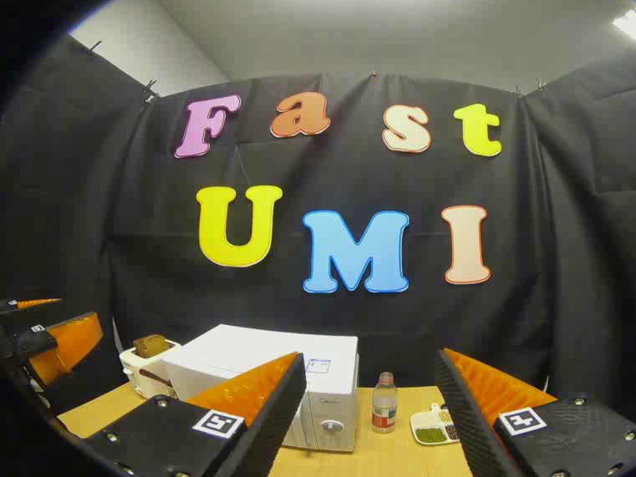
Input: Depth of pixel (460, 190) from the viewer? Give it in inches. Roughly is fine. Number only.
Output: 33
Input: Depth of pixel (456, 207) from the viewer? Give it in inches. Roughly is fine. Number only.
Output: 32
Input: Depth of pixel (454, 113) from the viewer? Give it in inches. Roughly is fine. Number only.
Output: 34
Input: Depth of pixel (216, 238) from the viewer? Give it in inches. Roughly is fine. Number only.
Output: 36
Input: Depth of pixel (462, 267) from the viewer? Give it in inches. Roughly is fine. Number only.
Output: 31
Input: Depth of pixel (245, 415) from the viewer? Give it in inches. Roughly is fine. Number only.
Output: 3
